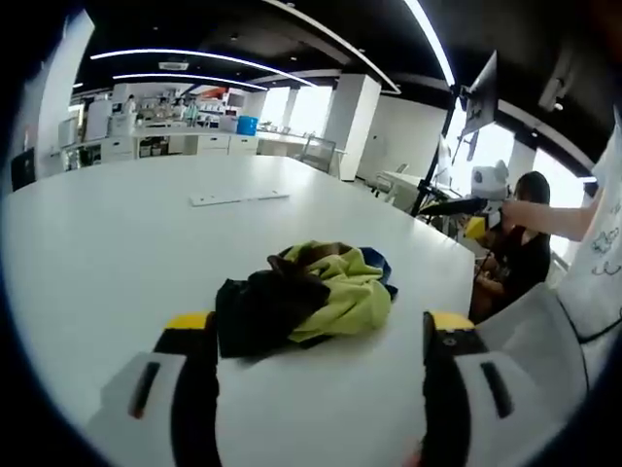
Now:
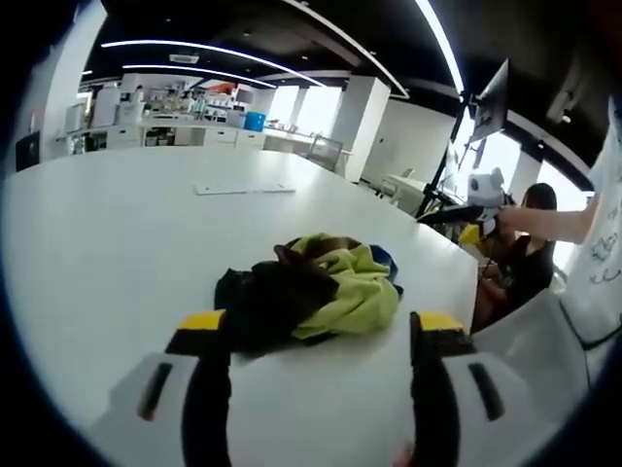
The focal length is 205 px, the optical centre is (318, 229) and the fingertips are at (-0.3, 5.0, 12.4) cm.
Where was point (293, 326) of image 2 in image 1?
[289, 331]
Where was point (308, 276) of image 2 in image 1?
[301, 284]
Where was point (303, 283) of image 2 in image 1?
[297, 291]
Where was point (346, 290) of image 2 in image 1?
[337, 295]
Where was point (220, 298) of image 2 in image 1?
[219, 307]
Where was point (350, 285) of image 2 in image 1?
[341, 290]
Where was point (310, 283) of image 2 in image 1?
[303, 290]
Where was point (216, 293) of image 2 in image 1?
[216, 303]
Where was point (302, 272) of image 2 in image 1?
[295, 280]
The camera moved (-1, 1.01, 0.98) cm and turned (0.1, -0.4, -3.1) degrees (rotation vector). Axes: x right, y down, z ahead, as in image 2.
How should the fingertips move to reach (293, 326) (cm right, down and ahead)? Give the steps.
Same point in image 1: (289, 331)
Lens distortion: small
With the camera's turn undone = (289, 331) rotated by (-0.1, 0.4, 3.1) degrees = (285, 330)
Shift in x = 285 - 293 = -8 px, too small to triangulate
Estimated depth ≈ 18.1 cm
Right of the camera ≈ -2.4 cm
Down from the camera ≈ 9.4 cm
Offset = (right, down, depth) - fingertips = (-2.4, 9.4, 18.1) - (-0.3, 5.0, 12.4) = (-2.1, 4.4, 5.7) cm
Is that point where the fingertips would close? no
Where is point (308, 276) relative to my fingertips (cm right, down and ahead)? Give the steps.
Same point in image 1: (301, 284)
Lens distortion: small
With the camera's turn undone = (301, 284) rotated by (-0.1, 0.4, 3.1) degrees = (299, 283)
Shift in x = 299 - 308 = -9 px, too small to triangulate
Estimated depth ≈ 21.0 cm
Right of the camera ≈ -1.1 cm
Down from the camera ≈ 5.0 cm
Offset = (right, down, depth) - fingertips = (-1.1, 5.0, 21.0) - (-0.3, 5.0, 12.4) = (-0.8, 0.0, 8.6) cm
Is that point where the fingertips would close? no
